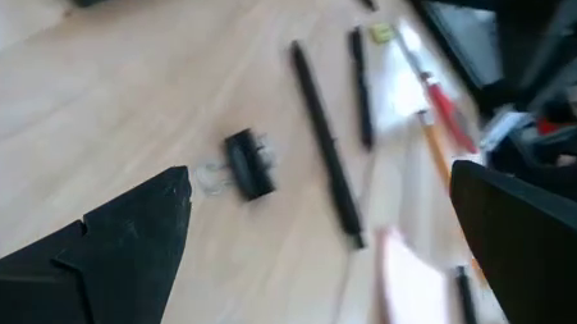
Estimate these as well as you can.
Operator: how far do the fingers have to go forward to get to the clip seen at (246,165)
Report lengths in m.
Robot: 0.078 meters
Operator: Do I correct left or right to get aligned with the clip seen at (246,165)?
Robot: left
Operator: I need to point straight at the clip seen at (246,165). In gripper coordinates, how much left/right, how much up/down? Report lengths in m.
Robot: left by 0.027 meters, then down by 0.039 meters
